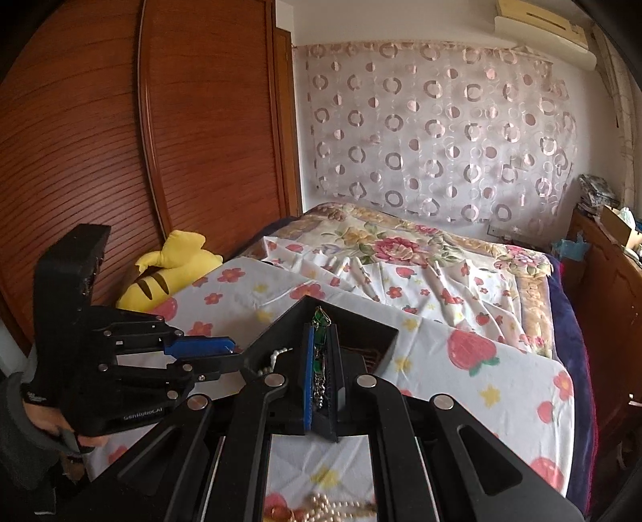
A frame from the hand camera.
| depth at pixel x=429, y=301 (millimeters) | 749 |
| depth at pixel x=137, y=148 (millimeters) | 601 |
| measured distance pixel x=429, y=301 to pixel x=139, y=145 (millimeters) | 1127 |
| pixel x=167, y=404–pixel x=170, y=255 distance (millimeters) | 641 |
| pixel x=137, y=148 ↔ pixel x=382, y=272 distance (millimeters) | 1007 |
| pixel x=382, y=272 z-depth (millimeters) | 906 |
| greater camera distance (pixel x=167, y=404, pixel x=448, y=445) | pixel x=167, y=404 |
